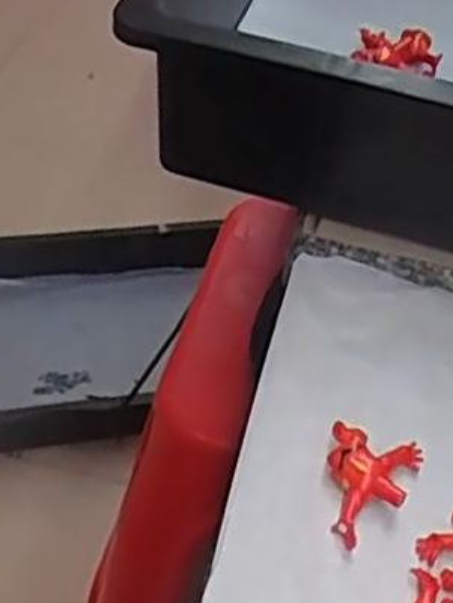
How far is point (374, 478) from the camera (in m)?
0.35
